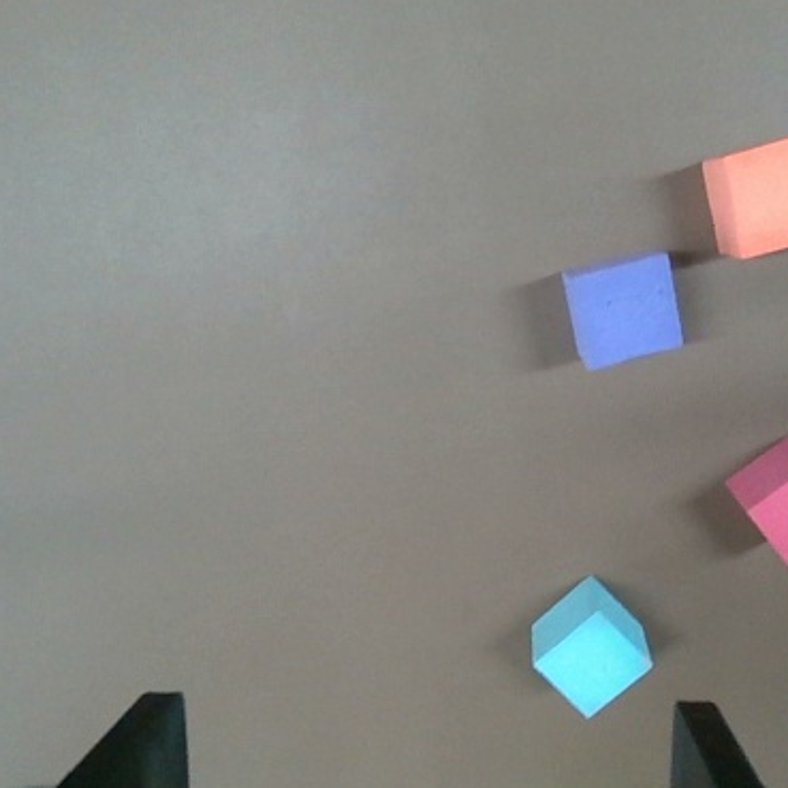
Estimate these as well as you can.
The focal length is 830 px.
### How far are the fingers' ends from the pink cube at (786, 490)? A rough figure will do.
429 mm

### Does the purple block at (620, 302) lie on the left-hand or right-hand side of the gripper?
right

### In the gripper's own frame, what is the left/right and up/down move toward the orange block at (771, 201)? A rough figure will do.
182 mm to the right and 169 mm up

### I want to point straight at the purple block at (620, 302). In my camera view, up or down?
up

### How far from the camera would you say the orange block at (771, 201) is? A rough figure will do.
492 mm

